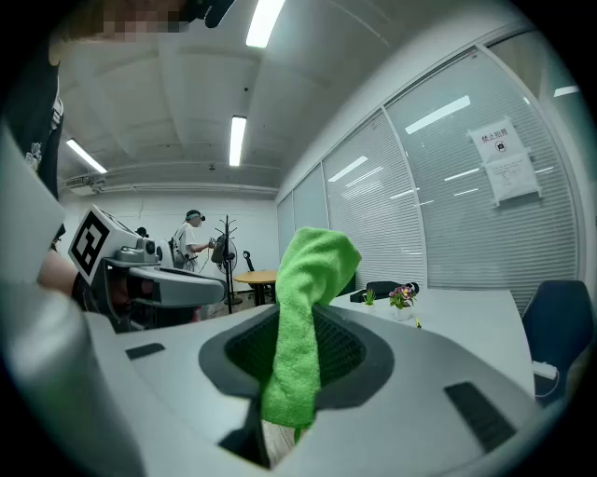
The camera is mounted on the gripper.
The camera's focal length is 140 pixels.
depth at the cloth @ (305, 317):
0.1 meters
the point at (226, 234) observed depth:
2.1 meters
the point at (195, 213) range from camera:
1.6 meters
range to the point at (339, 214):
1.7 meters
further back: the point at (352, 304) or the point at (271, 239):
the point at (271, 239)
